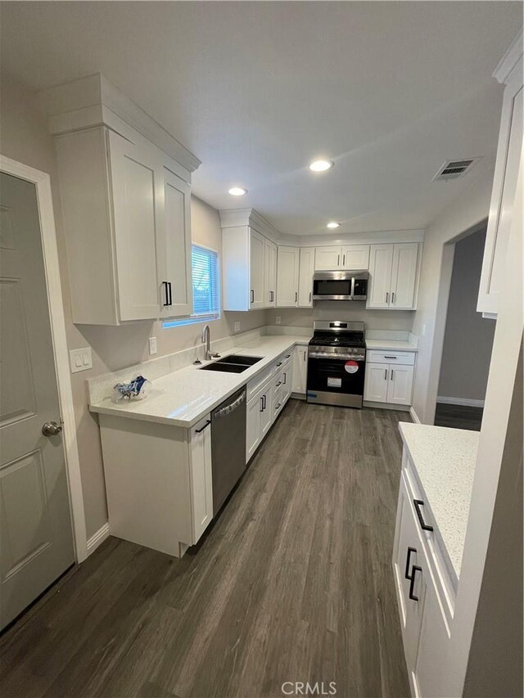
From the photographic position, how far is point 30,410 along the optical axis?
138cm

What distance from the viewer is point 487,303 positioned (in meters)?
1.12

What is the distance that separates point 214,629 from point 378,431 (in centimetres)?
265

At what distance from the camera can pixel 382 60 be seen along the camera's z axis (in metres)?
1.11

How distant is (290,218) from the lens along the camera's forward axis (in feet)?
11.2

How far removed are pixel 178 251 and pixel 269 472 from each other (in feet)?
6.69

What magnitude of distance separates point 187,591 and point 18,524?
0.93 metres

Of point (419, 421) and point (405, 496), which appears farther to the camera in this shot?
point (419, 421)

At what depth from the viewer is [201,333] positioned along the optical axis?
2.88 meters

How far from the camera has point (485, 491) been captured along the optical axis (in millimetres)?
587

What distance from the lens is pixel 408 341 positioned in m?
4.30

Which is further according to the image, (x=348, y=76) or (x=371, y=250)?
(x=371, y=250)

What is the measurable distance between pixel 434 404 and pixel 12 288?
12.5 feet

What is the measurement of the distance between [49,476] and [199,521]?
0.87 metres

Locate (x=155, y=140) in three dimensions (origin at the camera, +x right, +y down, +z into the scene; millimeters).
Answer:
(-613, -1206, 1606)

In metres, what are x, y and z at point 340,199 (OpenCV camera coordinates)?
(0.75, -1.44, 2.68)

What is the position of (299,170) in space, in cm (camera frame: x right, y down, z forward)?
(28, -134, 208)

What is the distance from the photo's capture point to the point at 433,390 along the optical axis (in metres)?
3.19

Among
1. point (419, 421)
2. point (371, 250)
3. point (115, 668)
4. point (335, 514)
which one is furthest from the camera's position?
point (371, 250)

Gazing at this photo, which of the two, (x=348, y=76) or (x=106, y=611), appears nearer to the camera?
(x=348, y=76)

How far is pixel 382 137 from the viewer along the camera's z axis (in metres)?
1.64

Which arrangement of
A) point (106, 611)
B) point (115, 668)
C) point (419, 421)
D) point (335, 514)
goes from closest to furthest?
1. point (115, 668)
2. point (106, 611)
3. point (335, 514)
4. point (419, 421)

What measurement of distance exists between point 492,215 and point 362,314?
138 inches
